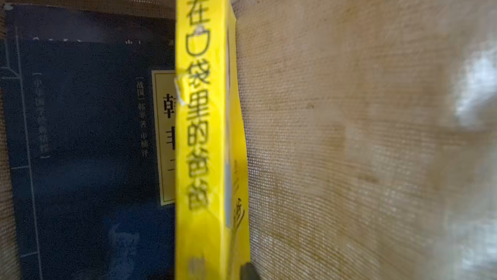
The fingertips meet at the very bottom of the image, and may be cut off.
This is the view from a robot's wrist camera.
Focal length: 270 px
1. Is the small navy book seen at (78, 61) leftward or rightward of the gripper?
left
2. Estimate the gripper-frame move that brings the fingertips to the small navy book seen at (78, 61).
left 3.2 inches, up 1.8 inches and forward 4.0 inches
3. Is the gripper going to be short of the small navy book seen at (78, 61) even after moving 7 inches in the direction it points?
no
